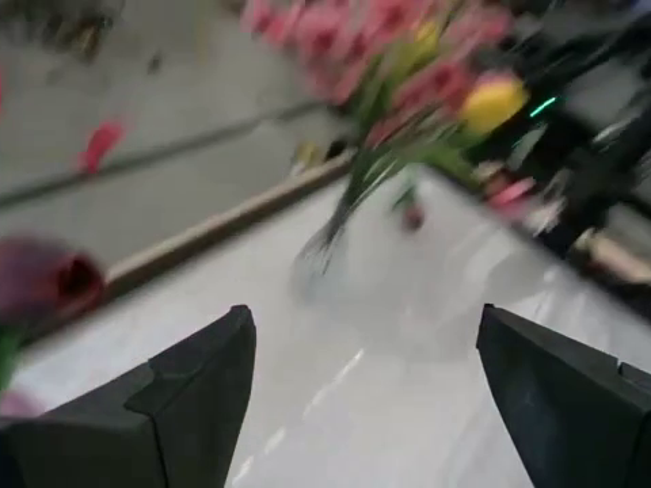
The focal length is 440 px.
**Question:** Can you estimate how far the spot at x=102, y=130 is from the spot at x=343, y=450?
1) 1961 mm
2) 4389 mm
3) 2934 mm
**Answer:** 1)

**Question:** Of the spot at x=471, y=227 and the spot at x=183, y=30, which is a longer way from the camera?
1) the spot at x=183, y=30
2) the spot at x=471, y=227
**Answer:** 1)

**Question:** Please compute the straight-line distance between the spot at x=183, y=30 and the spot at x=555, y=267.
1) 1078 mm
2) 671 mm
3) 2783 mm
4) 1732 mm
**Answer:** 3)

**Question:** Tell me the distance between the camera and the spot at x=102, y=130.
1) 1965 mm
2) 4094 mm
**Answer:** 1)

